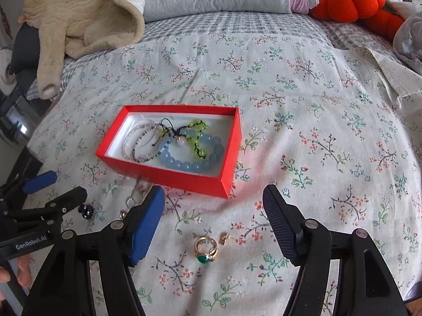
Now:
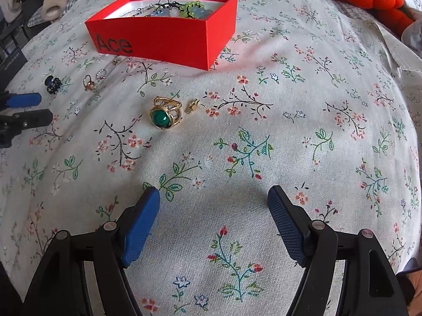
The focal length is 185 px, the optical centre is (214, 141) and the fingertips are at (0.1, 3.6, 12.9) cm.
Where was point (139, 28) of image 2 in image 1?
[156, 173]
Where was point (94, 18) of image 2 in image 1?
[103, 150]
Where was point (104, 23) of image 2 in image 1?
[117, 162]
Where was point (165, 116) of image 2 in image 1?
[207, 258]
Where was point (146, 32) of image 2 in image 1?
[164, 176]
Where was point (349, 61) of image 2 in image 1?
[352, 127]
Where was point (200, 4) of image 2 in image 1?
[203, 126]
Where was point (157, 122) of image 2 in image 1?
[201, 261]
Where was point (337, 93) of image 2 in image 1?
[342, 180]
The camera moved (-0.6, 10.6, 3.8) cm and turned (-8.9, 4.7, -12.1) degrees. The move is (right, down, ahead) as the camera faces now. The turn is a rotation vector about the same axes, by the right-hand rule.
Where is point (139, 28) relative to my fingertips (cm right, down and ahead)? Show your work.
Match in image 1: (156, 173)
Lens distortion: too large to triangulate
Estimated depth ≈ 15.0 cm
Right of the camera ≈ -7.6 cm
Down from the camera ≈ -11.4 cm
From the fingertips = (right, down, depth) − fingertips = (-7.6, -11.4, 15.0) − (0.1, 3.6, 12.9) = (-7.7, -15.0, 2.1) cm
Between the fingers? no
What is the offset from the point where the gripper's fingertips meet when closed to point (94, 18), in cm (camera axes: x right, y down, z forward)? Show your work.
Match in image 1: (103, 150)
Lens distortion: too large to triangulate
Estimated depth ≈ 16.7 cm
Right of the camera ≈ -16.0 cm
Down from the camera ≈ -16.5 cm
From the fingertips = (right, down, depth) − fingertips = (-16.0, -16.5, 16.7) − (0.1, 3.6, 12.9) = (-16.1, -20.1, 3.8) cm
Between the fingers? no
